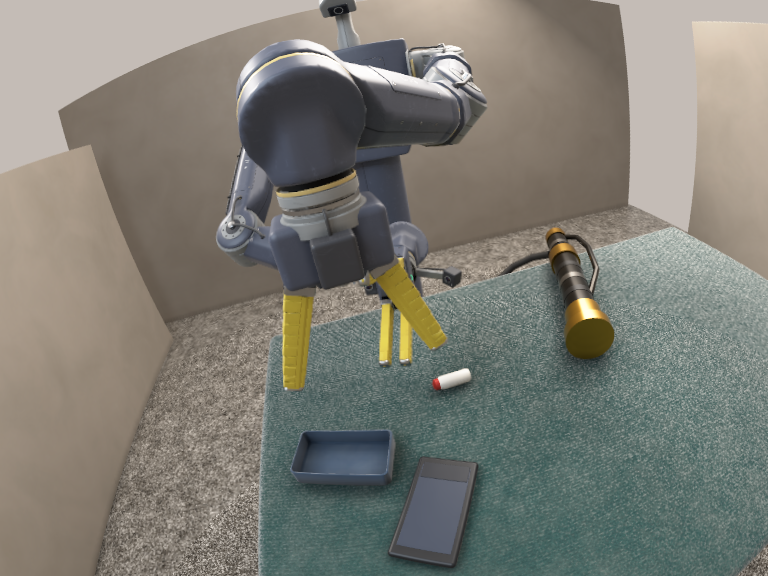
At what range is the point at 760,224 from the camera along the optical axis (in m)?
1.234

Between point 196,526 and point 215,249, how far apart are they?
1887mm

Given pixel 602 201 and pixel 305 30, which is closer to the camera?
pixel 305 30

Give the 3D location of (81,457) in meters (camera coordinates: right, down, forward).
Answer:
(-1.349, 0.756, 1.154)

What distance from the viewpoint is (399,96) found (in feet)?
0.958

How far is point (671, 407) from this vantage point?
0.495 metres

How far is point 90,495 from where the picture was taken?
1.107m

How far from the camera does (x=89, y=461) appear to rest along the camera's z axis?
1195mm

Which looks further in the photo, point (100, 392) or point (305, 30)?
point (305, 30)

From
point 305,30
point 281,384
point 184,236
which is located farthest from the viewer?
point 184,236

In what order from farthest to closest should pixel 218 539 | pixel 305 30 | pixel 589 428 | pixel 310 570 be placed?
pixel 305 30 > pixel 218 539 > pixel 589 428 > pixel 310 570

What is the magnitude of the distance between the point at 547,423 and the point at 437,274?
31.3cm

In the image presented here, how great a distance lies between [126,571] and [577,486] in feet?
5.384

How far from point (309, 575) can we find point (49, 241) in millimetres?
1857

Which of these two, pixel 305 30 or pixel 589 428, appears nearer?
pixel 589 428

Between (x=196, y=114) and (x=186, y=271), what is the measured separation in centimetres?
114.6

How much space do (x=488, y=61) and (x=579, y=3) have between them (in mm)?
1054

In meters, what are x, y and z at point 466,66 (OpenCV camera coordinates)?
(0.188, -0.504, 0.732)

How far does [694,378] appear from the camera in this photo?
20.68 inches

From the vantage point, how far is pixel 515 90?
2353 millimetres

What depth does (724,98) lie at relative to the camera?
3.972 ft

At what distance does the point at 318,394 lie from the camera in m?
0.725

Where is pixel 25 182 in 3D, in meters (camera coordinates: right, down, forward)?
(-1.673, -0.492, 1.115)
